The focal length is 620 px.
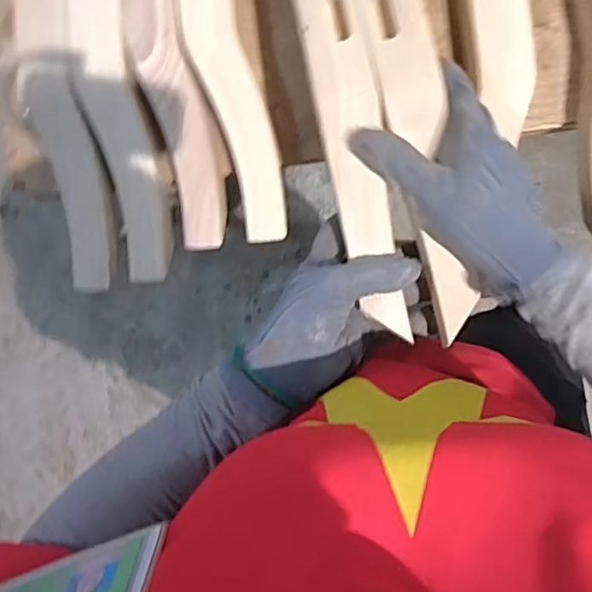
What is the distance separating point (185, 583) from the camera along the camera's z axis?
9.90 inches

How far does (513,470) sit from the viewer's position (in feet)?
0.871

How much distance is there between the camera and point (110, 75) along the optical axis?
495mm

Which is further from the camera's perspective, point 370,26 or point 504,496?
point 370,26

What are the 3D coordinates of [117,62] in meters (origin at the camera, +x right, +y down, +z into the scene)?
(-0.144, -0.189, 0.494)

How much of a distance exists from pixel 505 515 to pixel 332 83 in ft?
0.902

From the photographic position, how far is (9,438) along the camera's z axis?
141.5cm

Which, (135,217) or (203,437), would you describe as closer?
(203,437)

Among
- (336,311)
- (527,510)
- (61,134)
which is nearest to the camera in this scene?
(527,510)

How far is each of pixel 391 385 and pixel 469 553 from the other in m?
0.167

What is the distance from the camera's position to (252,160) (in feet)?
1.641

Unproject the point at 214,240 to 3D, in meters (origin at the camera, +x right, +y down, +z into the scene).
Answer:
(-0.066, -0.046, 0.507)

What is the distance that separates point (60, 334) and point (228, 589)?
1.246 meters

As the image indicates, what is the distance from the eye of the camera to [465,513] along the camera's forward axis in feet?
0.842

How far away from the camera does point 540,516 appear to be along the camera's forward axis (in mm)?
247

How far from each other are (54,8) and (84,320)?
976mm

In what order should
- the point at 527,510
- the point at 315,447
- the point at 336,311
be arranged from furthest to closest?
the point at 336,311 > the point at 315,447 > the point at 527,510

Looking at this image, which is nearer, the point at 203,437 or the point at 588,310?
the point at 588,310

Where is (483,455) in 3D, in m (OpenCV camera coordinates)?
(0.082, 0.070, 0.273)

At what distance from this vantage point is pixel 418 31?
1.308ft

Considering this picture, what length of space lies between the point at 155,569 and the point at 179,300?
3.730 feet

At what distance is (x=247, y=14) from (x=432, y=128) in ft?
0.706

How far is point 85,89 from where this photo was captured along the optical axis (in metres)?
0.497
